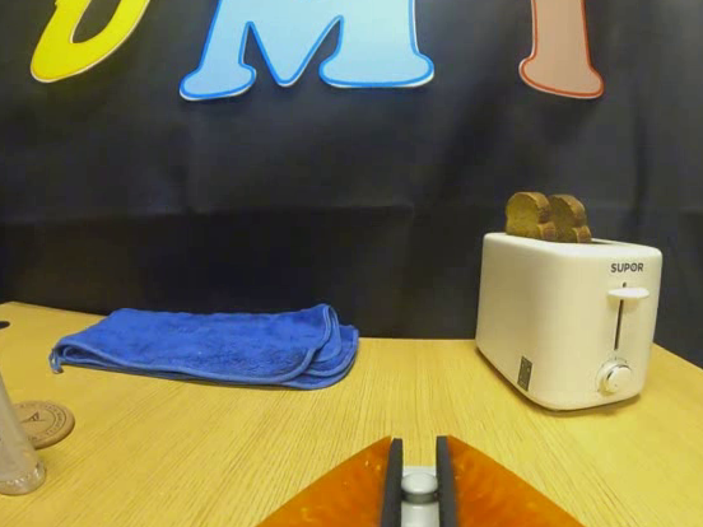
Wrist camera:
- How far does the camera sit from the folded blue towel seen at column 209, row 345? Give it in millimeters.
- 456 millimeters.
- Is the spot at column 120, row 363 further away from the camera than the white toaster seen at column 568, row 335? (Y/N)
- Y.
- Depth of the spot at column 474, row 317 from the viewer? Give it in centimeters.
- 54.4 centimeters.
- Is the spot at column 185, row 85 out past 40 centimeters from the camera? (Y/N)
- Y.
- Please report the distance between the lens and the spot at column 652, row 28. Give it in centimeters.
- 45.4 centimeters.
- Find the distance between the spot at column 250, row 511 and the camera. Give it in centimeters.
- 20.4 centimeters.
